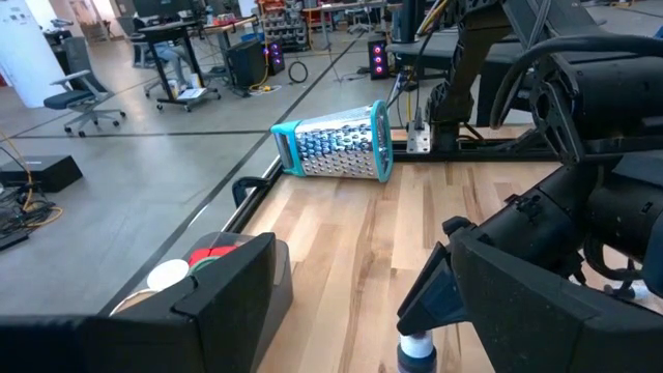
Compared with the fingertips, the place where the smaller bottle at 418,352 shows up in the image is lower.
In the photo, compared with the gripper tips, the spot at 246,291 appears lower.
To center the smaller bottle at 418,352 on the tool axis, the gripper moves 6.1 cm to the right and 17.3 cm down.
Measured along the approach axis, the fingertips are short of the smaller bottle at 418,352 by 12.5 cm.
